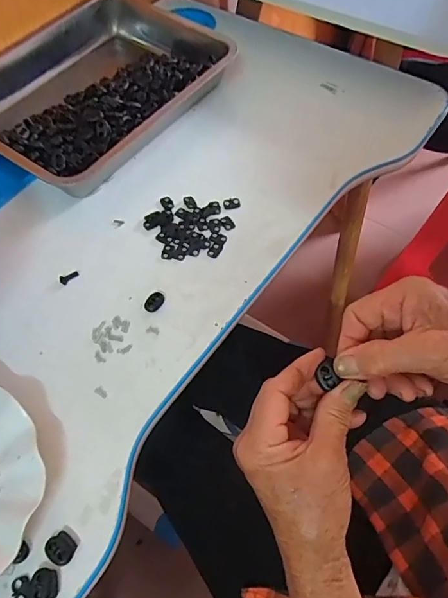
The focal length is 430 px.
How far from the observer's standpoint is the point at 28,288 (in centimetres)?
42.2

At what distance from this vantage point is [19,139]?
48.2 centimetres

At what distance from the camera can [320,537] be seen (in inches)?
9.65

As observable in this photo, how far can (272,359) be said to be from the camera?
0.547 meters

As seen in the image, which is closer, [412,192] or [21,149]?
[21,149]

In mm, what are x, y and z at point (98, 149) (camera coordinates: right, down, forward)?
(-135, -160, 471)

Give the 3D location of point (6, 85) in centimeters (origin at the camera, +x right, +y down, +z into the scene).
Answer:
(-29.5, -28.6, 59.7)

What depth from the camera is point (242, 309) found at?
1.324 ft

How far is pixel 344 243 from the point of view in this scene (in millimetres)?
865

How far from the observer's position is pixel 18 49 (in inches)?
22.53

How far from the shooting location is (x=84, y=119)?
0.498 metres

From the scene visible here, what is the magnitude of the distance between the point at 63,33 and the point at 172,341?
1.596ft

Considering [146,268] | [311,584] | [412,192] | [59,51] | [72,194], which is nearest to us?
[311,584]

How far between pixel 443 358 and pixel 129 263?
11.76 inches

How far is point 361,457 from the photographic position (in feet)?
1.390

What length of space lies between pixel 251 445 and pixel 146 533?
78.4 cm

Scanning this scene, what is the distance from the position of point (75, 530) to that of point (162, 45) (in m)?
0.611

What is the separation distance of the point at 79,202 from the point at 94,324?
15.9 cm

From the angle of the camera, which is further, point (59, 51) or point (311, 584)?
point (59, 51)

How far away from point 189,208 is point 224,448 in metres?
0.291

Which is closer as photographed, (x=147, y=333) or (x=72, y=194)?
(x=147, y=333)

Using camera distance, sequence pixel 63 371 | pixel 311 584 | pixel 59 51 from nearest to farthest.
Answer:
pixel 311 584 < pixel 63 371 < pixel 59 51

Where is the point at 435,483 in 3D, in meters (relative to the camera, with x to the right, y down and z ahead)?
(0.182, 0.159, 0.358)
